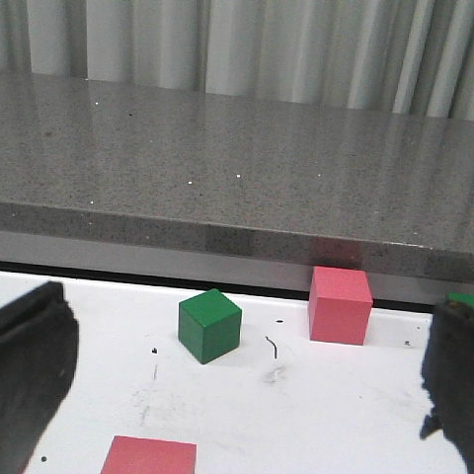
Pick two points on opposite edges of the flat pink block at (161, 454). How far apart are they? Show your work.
True size ≈ 6.0 cm
Edge pixels: (107, 454), (197, 454)
Apparent size = 197 - 107 = 90 px
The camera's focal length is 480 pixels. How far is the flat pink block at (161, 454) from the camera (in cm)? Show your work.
Depth = focal length · true size / apparent size = 480 · 6.0 / 90 = 32.0 cm
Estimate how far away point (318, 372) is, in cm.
49.7
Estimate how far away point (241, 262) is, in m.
0.59
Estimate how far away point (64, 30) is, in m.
1.10
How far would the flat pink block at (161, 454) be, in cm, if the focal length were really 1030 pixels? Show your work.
Depth = focal length · true size / apparent size = 1030 · 6.0 / 90 = 68.7 cm
